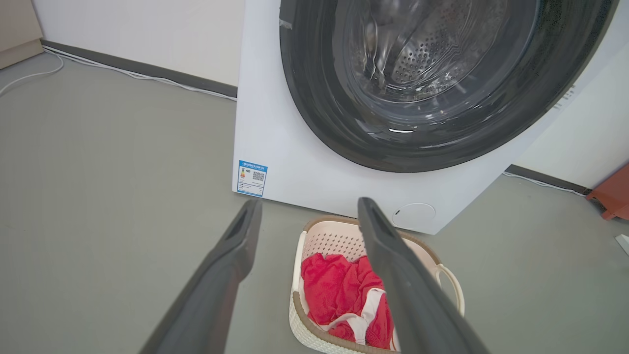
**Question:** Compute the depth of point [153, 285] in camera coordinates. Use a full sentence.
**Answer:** The range from the camera to point [153, 285] is 46.7 centimetres.

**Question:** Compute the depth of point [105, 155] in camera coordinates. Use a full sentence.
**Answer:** The range from the camera to point [105, 155] is 64.8 centimetres.

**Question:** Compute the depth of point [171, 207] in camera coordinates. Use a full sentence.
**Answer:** The range from the camera to point [171, 207] is 60.3 centimetres.

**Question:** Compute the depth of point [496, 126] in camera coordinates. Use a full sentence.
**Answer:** The range from the camera to point [496, 126] is 47.0 centimetres.

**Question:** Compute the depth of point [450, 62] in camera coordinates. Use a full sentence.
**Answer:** The range from the camera to point [450, 62] is 45.9 centimetres.

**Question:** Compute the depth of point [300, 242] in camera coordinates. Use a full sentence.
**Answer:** The range from the camera to point [300, 242] is 45.2 centimetres.

